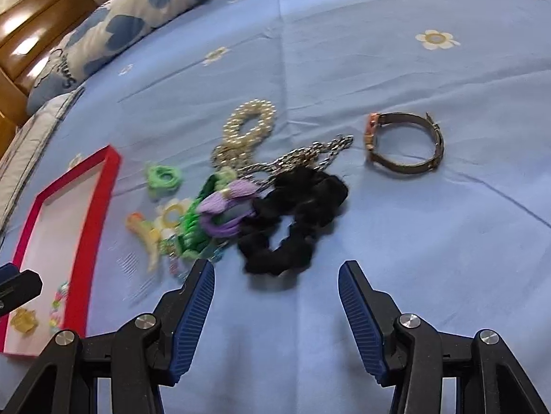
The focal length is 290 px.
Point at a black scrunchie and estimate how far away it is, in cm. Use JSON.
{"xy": [304, 191], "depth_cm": 19.4}
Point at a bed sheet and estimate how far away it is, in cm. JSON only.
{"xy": [496, 234], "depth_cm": 13.3}
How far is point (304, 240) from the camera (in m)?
0.167
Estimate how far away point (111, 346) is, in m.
0.067
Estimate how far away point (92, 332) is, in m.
0.202
